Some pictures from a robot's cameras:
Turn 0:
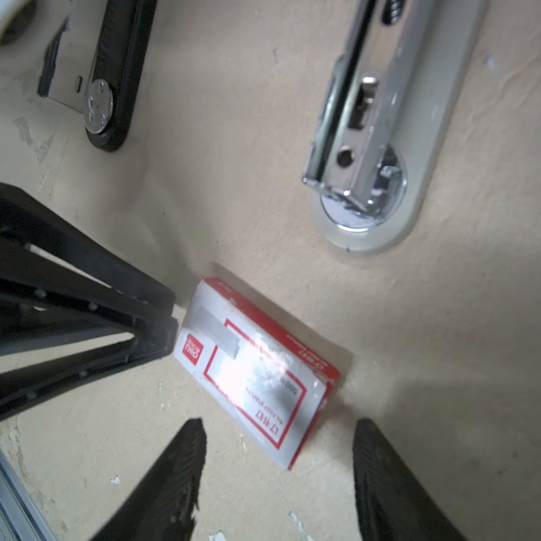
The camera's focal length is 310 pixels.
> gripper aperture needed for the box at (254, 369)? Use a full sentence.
The real width of the box at (254, 369) is roughly 0.041 m.
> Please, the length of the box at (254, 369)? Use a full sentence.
The estimate for the length of the box at (254, 369) is 0.069 m.
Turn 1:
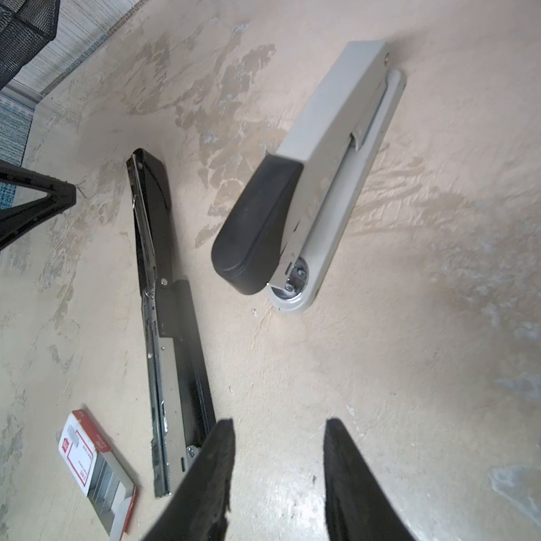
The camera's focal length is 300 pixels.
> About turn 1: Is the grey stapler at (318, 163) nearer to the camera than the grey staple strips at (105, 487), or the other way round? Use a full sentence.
Between the grey staple strips at (105, 487) and the grey stapler at (318, 163), the one closer to the camera is the grey stapler.
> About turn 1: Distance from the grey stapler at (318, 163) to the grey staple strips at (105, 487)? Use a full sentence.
Taking depth into account, the grey staple strips at (105, 487) and the grey stapler at (318, 163) are 0.298 m apart.
